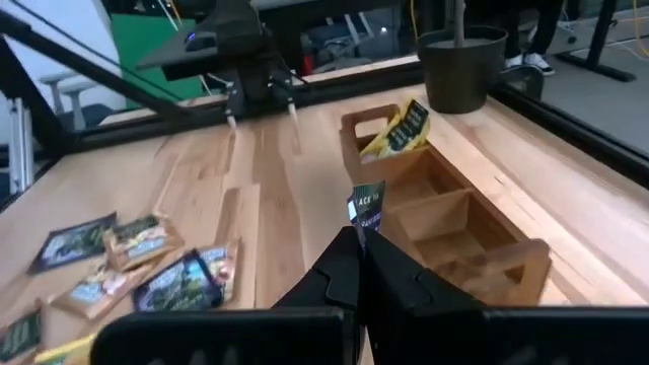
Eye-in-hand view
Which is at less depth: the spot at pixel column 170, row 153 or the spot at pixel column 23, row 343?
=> The spot at pixel column 23, row 343
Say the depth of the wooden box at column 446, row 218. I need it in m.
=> 0.27m
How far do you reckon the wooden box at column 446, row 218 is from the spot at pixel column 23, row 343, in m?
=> 0.35m
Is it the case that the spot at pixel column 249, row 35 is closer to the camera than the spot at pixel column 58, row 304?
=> Nope
